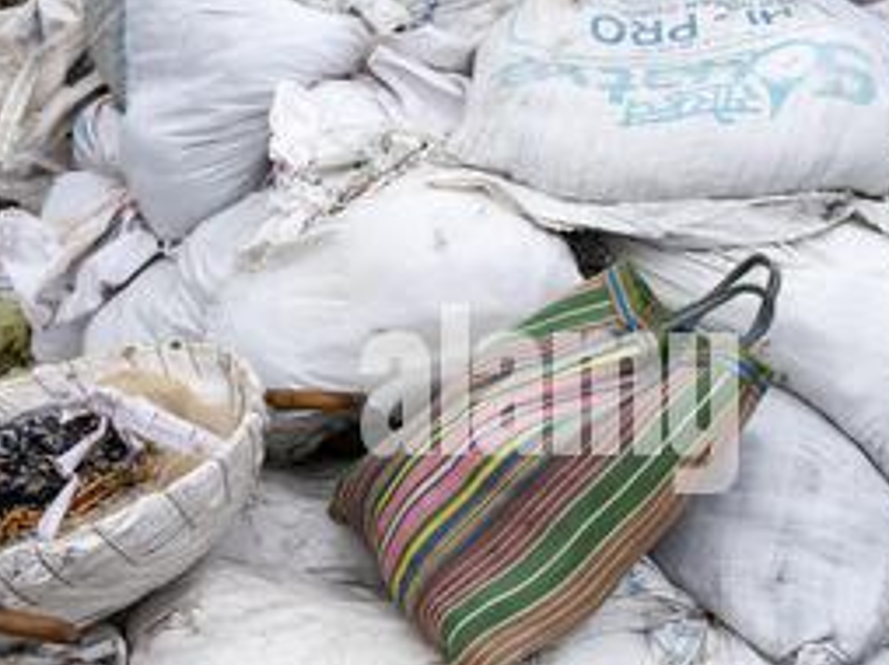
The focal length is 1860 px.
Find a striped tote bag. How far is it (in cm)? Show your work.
Location: (554, 467)
Edge pixels: (400, 607), (771, 267)
Size in pixels = √((771 - 400)² + (607 - 267)²) = 503 px
Real size ≈ 57.2 cm
Distance = focal length × real size / size in pixels = 1860 × 57.2 / 503 = 211.5 cm
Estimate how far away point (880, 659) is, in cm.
219.6
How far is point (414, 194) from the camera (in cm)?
232.9
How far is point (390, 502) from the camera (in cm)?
219.8
